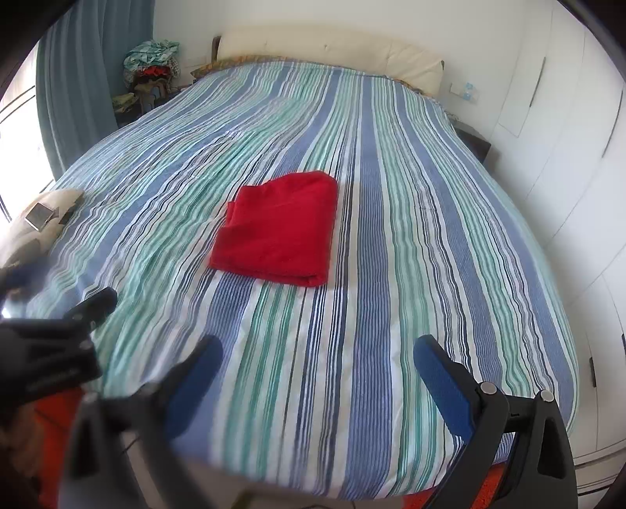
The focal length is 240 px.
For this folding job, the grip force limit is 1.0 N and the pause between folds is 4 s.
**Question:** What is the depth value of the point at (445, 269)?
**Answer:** 15.6 inches

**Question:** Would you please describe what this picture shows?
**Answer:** A folded piece of fabric lies on a striped bedspread in a bedroom, with black gripper parts in the foreground and white cupboards to the right.

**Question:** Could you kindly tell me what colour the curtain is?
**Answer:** The curtain is blue-grey.

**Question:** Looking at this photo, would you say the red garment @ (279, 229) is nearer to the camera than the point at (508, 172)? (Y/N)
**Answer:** Y

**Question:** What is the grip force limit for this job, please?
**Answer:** 1.0 N

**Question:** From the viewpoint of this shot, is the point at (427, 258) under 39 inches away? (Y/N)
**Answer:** Y

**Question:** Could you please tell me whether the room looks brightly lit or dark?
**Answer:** Brightly lit

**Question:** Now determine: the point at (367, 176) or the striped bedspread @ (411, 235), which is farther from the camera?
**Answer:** the point at (367, 176)

